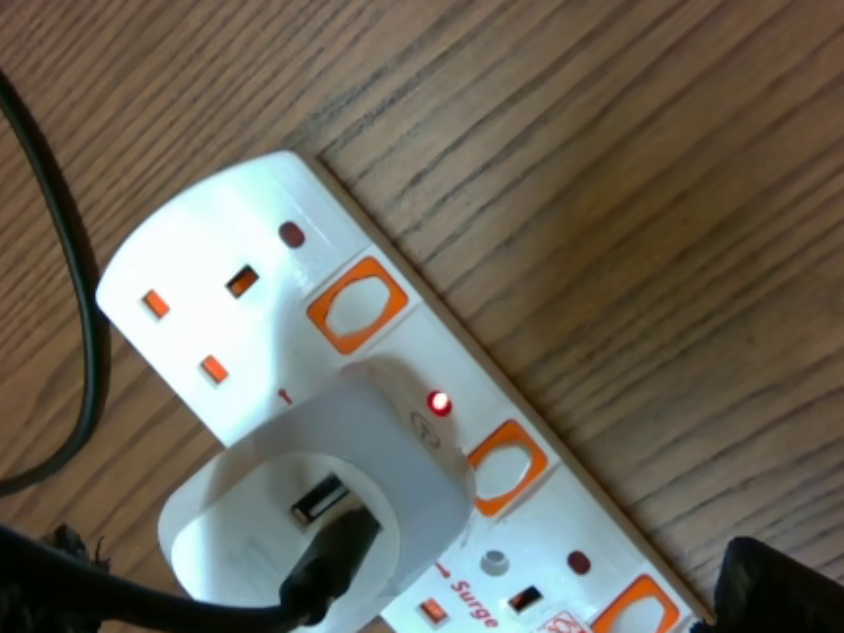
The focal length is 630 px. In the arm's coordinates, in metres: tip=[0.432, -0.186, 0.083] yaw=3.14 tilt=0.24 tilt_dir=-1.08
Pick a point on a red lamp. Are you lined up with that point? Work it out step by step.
Red lamp: at (439, 402)
Spot straight below the gripper: (433, 468)
Offset right in the picture ≈ -0.001 m
Offset up in the picture ≈ 0.004 m
Picture right, in the arm's axes = (cos(yaw), sin(yaw)) = (cos(3.14), sin(3.14)) = (-1.000, 0.002)
Picture up, in the arm's axes = (-sin(yaw), cos(yaw)) = (-0.002, -1.000)
Move = offset right × picture right + offset up × picture up = -0.001 × (-1.000, 0.002) + 0.004 × (-0.002, -1.000) = (0.001, -0.004) m
Goal = tip + move = (0.432, -0.186) + (0.001, -0.004) = (0.433, -0.190) m
Distance to move = √(0.001² + (-0.004)²) = 0.004 m
Lined up (within 0.02 m)? 0.004 < 0.02, so yes
